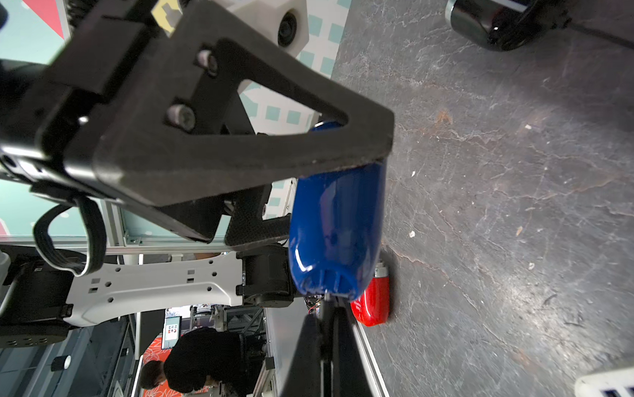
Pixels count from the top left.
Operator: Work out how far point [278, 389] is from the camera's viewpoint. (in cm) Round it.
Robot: 72 cm
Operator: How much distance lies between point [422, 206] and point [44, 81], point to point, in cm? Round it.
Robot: 26 cm
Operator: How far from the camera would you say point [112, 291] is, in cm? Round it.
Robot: 31 cm
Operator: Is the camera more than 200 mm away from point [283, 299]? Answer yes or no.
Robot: Yes
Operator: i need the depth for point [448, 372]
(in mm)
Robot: 216 mm
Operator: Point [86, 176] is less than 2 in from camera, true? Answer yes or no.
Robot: No
